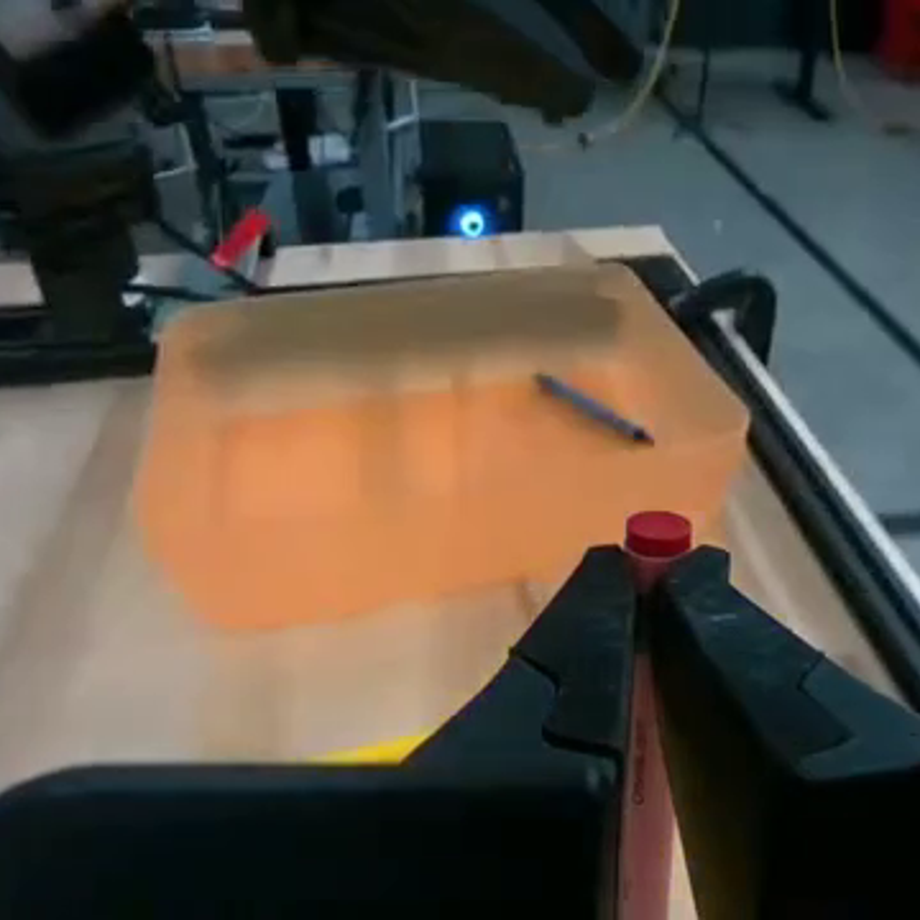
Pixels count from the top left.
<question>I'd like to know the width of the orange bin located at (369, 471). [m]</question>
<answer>I'd estimate 0.260 m.</answer>
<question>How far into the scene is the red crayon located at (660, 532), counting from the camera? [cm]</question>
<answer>Depth: 10.4 cm.</answer>
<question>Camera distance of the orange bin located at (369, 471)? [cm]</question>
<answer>I'd estimate 44.6 cm.</answer>
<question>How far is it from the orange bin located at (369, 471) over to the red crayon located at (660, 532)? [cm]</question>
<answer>That's roughly 36.3 cm.</answer>
